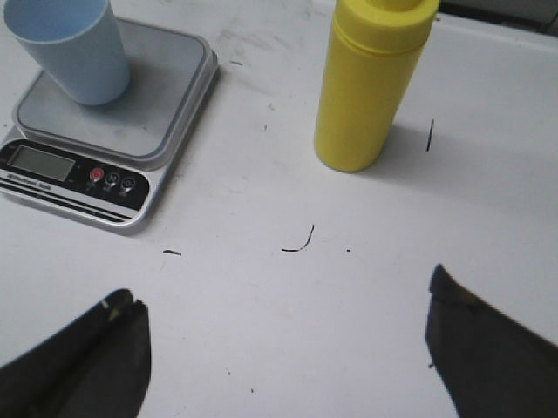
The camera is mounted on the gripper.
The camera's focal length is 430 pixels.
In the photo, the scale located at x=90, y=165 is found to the left of the gripper.
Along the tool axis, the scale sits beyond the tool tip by two hundred fifty-eight millimetres.
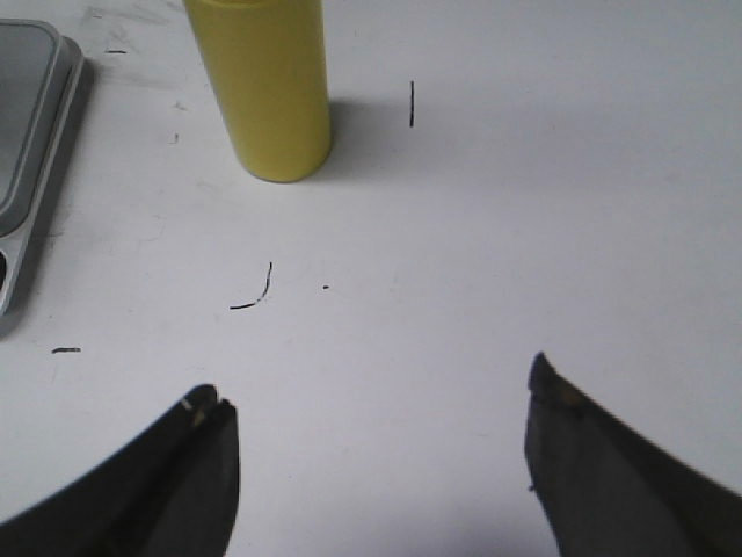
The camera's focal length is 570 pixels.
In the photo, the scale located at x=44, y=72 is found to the left of the gripper.
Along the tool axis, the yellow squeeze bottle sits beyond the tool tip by one hundred eighty millimetres.
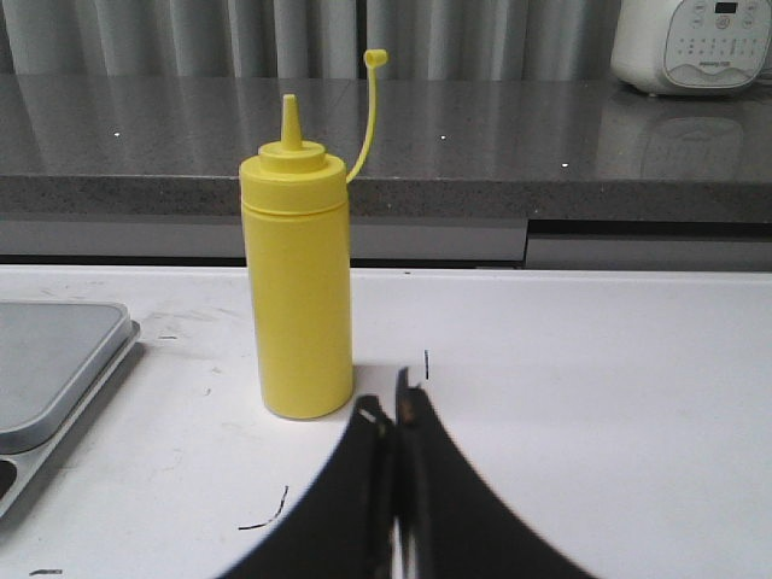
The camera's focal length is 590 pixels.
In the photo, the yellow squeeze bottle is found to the left of the gripper.
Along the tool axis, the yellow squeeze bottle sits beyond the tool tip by two hundred twenty millimetres.
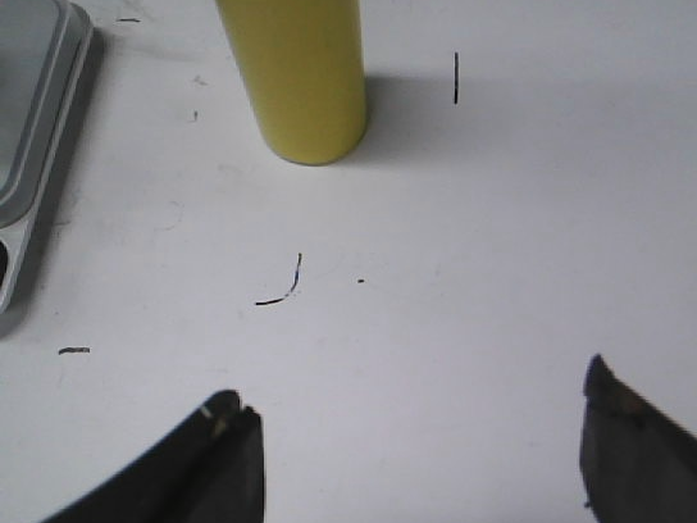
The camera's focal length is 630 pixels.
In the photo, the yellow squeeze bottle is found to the left of the gripper.
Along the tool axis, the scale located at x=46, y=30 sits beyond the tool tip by two hundred seventy-four millimetres.
